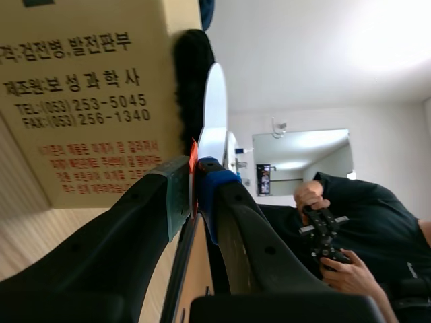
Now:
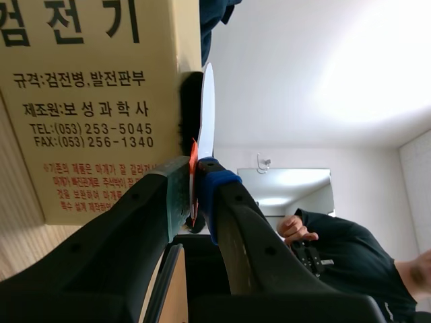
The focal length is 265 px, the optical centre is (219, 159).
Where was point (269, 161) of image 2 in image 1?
[284, 125]
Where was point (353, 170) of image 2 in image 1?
[373, 129]
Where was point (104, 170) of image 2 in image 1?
[101, 149]
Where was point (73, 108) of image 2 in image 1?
[56, 83]
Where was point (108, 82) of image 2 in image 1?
[90, 49]
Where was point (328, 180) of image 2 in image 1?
[346, 140]
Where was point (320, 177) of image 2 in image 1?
[338, 138]
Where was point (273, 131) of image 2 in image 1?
[288, 93]
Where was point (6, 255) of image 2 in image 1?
[15, 242]
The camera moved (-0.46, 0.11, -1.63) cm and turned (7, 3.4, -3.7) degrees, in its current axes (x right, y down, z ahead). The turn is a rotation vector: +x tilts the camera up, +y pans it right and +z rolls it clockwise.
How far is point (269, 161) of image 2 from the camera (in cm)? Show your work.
Match in image 1: (284, 125)
Lens distortion: small
Corrected for the turn = (284, 125) rotated by (-7, -3.4, 3.7) degrees = (268, 161)
Parallax in x = 268 − 269 = -1 px, too small to triangulate
Depth ≈ 245.1 cm
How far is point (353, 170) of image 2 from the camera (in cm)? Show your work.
Match in image 1: (373, 129)
Lens distortion: small
Corrected for the turn = (373, 129) rotated by (-7, -3.4, 3.7) degrees = (353, 171)
Parallax in y = 171 − 170 = 1 px, too small to triangulate
Depth ≈ 231.1 cm
